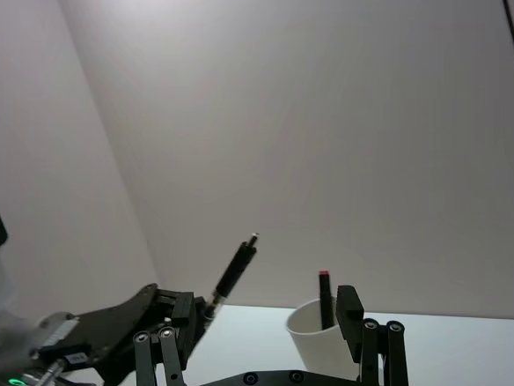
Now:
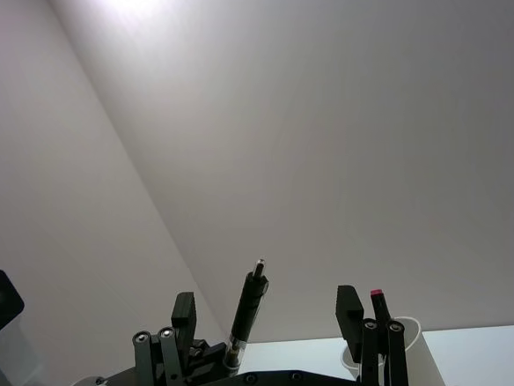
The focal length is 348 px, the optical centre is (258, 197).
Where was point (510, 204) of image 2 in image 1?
[445, 216]
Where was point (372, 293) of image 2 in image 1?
[320, 273]
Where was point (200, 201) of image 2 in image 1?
[165, 160]
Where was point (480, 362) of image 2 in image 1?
hidden
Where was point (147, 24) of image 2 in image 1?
out of view
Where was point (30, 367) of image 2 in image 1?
[4, 296]
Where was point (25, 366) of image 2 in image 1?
[0, 294]
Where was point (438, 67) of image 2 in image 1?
[415, 86]
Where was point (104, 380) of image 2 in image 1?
[74, 316]
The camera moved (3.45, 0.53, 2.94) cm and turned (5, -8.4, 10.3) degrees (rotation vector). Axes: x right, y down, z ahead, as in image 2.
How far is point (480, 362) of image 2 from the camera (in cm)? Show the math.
Match in image 1: hidden, so can't triangulate
Estimated depth ≈ 42.4 cm
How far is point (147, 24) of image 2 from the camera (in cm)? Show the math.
Match in image 1: out of view, so can't triangulate
Estimated depth ≈ 75.4 cm
